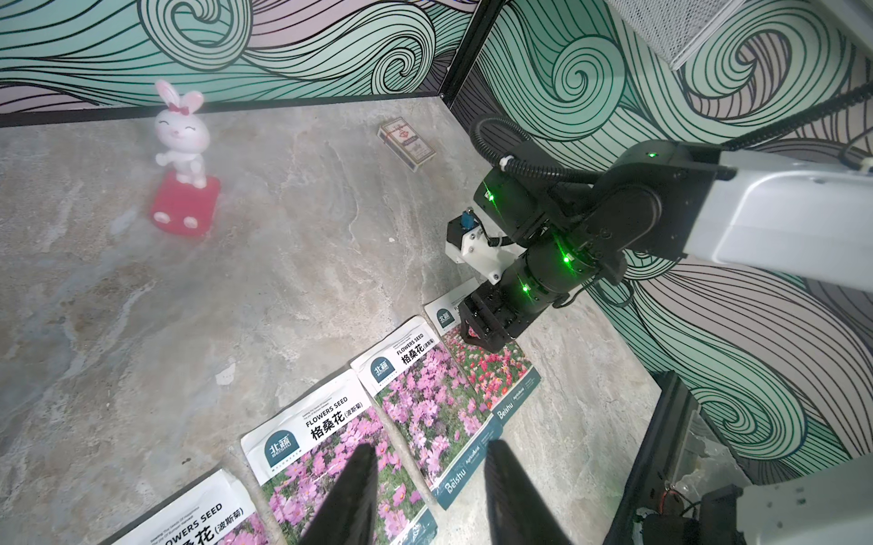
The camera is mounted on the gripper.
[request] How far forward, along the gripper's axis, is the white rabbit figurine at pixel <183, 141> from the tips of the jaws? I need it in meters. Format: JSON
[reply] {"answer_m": 0.251}
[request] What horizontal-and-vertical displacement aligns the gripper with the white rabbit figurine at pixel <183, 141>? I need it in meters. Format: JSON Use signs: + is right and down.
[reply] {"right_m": -0.234, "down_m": -0.066}
